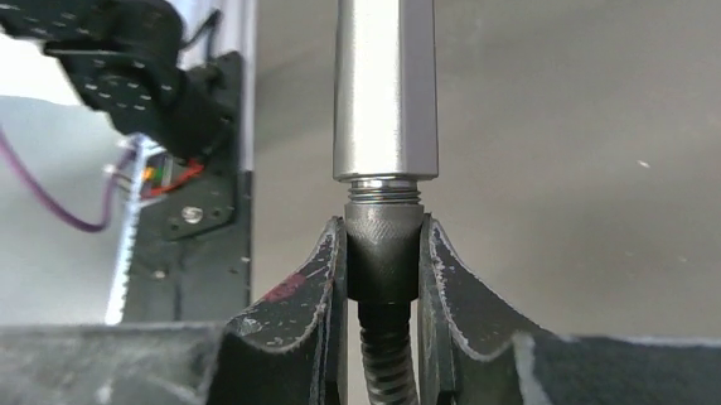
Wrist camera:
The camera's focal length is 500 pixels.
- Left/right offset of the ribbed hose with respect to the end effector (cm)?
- Left by 0.1 centimetres.
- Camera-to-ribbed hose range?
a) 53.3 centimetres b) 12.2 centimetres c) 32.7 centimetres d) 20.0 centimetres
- b
